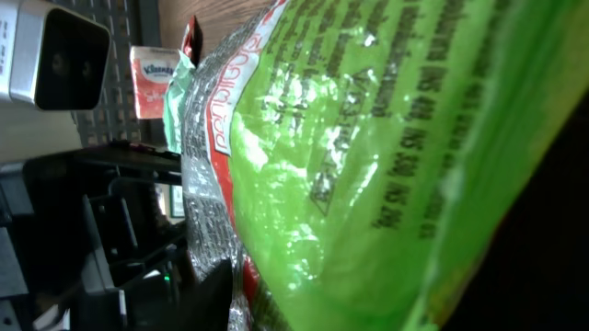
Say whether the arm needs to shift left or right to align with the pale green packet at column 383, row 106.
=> Right
